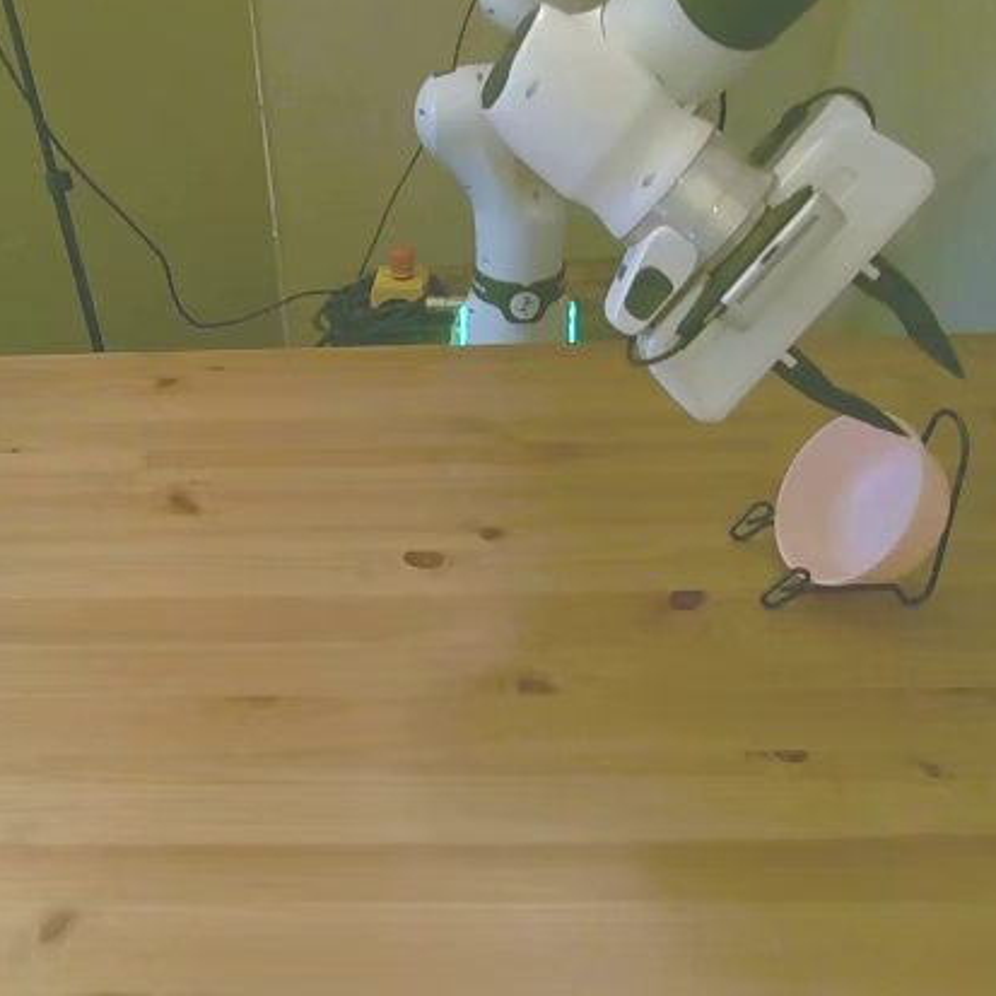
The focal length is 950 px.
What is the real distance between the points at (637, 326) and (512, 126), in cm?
14.3
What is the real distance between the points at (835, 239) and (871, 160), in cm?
4.8
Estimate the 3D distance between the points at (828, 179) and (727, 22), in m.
0.11
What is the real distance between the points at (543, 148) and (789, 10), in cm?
15.2
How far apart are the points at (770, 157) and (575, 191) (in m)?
0.12
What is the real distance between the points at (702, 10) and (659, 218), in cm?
11.7
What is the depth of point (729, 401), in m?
0.60
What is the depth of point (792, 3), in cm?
53.1
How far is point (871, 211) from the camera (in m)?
0.56
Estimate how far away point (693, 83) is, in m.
0.59
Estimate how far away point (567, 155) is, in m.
0.56
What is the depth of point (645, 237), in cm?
57.4
